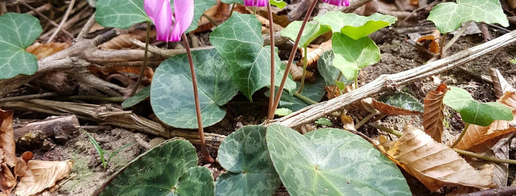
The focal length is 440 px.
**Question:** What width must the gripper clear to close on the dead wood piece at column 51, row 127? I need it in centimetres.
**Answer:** 1.5 centimeters

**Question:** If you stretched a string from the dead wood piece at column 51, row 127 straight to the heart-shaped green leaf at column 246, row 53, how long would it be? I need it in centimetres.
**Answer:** 15.1 centimeters

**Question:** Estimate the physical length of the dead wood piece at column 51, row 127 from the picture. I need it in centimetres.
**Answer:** 4.6 centimeters

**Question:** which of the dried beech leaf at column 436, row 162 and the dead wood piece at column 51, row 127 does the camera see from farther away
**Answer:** The dead wood piece

